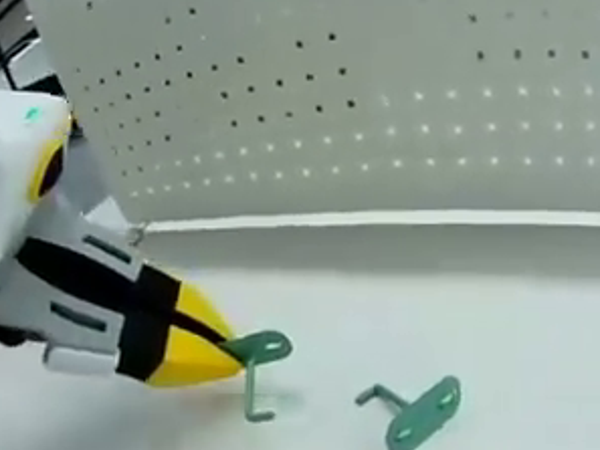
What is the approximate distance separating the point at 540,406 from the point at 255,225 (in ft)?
0.991

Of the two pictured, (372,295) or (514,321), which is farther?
(372,295)

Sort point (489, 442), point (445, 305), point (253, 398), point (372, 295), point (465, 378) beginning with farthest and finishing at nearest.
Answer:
point (372, 295), point (445, 305), point (253, 398), point (465, 378), point (489, 442)

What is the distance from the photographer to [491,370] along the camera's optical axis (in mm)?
196

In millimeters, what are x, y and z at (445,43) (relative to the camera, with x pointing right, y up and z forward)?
(103, 124, 262)

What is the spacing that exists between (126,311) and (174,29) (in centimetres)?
25.2

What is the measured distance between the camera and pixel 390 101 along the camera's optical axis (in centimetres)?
30.0

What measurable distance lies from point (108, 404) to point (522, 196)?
32.9 centimetres

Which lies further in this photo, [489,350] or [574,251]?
[574,251]

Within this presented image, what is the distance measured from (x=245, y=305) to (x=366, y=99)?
175mm

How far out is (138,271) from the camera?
199 mm

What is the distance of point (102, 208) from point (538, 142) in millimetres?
579

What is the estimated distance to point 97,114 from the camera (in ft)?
1.316

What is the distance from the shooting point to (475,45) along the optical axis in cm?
25.4

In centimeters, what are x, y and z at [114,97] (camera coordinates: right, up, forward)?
(-17.8, 13.2, 38.3)

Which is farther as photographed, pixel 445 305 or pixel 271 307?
pixel 271 307

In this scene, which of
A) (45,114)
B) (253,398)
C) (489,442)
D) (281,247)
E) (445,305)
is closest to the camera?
(45,114)

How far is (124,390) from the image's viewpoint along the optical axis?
0.244 metres

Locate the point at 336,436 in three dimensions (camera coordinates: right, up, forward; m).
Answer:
(0.020, -0.099, 0.185)

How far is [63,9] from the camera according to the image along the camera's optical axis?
34.0 cm

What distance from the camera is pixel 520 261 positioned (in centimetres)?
26.6

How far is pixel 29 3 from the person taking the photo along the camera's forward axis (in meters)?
0.345

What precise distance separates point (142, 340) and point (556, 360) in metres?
0.208
